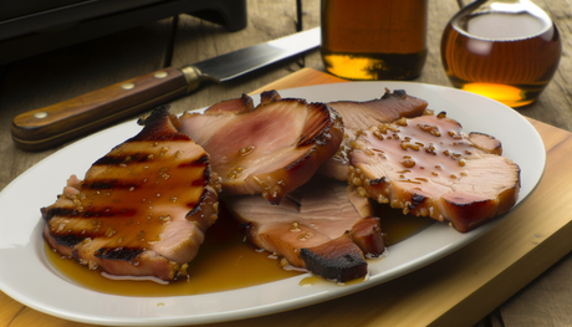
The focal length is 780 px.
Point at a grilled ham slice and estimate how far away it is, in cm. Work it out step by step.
Position in the image: (138, 205)
Endpoints: (64, 255), (208, 156)
Size in the image = √((208 - 64)² + (255 - 156)²) = 175 px
Physical size ≈ 8.6 cm
Depth = focal length × physical size / size in the image = 780 × 8.6 / 175 = 38.3 cm
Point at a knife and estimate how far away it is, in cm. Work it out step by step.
Position in the image: (146, 92)
Endpoints: (14, 137), (317, 35)
Size in the image = √((317 - 14)² + (137 - 35)²) = 320 px
Physical size ≈ 23.0 cm
Depth = focal length × physical size / size in the image = 780 × 23.0 / 320 = 56.1 cm
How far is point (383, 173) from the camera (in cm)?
38.4
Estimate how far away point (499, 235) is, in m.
0.40
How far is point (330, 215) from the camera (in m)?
0.39
